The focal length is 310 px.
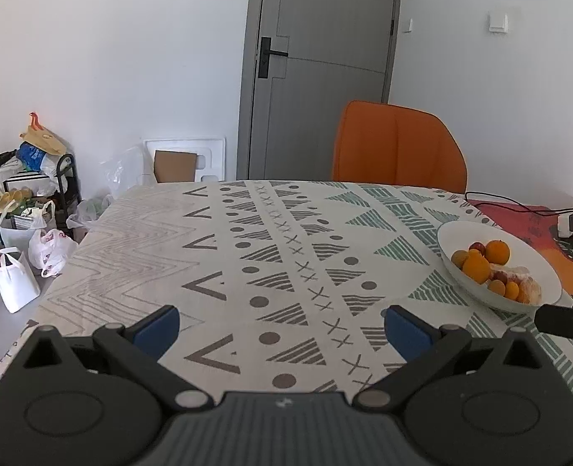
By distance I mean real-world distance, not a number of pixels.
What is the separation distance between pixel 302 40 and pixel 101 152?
1.30 m

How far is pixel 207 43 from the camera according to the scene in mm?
1398

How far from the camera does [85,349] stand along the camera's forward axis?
77 millimetres

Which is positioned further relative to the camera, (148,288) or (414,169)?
(414,169)

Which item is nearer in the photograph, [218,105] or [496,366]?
[496,366]

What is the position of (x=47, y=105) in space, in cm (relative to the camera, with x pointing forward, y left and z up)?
(129.9, 139.0, 74.2)

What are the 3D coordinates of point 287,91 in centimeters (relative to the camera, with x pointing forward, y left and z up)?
(161.1, -0.6, 78.4)

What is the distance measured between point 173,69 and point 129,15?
0.43 metres

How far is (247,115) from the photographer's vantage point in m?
1.63

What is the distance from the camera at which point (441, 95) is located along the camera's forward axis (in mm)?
1258

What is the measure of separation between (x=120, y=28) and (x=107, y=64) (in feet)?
0.70

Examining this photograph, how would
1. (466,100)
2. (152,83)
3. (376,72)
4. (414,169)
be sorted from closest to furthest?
(414,169)
(466,100)
(152,83)
(376,72)

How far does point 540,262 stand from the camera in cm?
35.3

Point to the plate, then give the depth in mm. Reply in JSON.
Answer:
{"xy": [546, 276], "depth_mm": 329}

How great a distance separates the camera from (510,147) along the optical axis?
910 mm

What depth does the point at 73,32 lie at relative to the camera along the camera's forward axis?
1.15 m

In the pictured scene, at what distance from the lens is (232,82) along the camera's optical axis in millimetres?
1534

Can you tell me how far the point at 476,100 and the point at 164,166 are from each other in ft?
5.25
